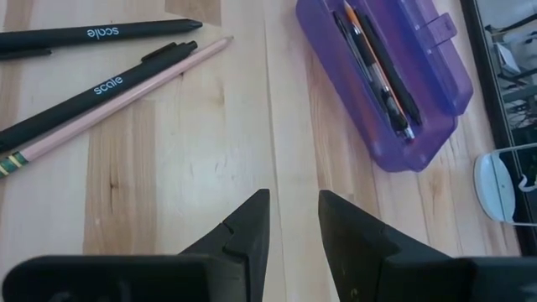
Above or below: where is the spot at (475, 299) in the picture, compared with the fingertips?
below
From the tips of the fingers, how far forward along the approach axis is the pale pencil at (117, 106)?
~77mm
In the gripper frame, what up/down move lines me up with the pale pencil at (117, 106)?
23mm up
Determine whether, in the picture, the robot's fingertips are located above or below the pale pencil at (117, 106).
below
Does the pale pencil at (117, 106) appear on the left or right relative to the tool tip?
left
